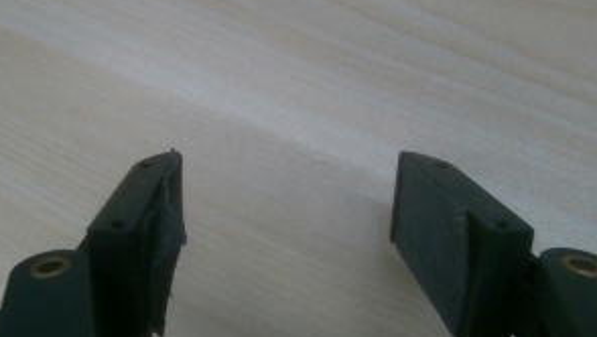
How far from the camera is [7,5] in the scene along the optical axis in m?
0.158

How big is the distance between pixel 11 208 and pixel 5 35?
0.068 metres

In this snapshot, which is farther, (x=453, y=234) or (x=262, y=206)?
(x=262, y=206)

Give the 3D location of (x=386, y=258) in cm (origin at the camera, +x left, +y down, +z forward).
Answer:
(-2.4, 2.5, 12.5)

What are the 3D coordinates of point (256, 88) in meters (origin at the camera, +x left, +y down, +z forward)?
(0.014, -0.026, 0.140)

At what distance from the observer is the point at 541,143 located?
129mm

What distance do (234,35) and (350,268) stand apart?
0.273 ft

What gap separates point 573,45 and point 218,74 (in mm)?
106

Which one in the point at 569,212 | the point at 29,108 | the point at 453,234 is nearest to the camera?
the point at 453,234

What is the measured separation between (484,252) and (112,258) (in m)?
0.057

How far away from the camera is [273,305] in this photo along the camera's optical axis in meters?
0.124

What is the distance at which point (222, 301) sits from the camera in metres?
0.125

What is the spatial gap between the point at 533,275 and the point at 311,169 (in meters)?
0.070

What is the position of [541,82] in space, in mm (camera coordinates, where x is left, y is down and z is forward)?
(-69, -25, 133)

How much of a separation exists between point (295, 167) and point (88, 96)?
0.251 feet

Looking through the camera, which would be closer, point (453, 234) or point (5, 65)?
point (453, 234)

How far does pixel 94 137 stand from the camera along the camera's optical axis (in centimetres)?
14.1

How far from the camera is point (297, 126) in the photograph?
0.136 meters

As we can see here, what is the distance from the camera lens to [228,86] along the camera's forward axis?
0.463 ft

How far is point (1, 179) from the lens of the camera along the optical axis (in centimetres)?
14.0

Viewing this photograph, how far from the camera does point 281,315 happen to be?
12.4cm

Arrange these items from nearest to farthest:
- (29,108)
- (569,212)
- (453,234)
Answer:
(453,234)
(569,212)
(29,108)

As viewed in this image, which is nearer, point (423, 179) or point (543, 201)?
point (423, 179)
